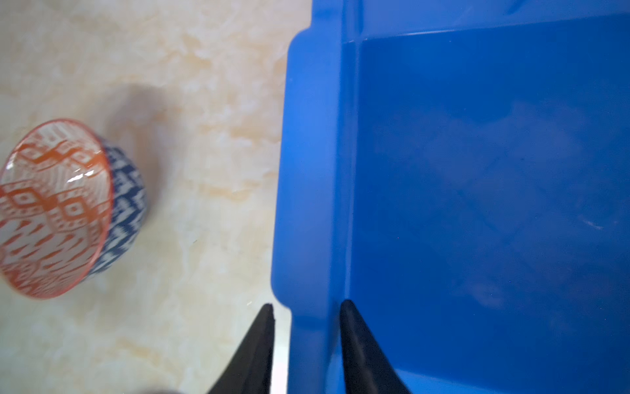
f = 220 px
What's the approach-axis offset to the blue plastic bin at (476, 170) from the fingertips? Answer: Approximately 0.065m.
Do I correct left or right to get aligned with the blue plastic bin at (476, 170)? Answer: right
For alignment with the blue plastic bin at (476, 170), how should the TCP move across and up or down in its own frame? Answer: Right by 0.108m, up by 0.034m.
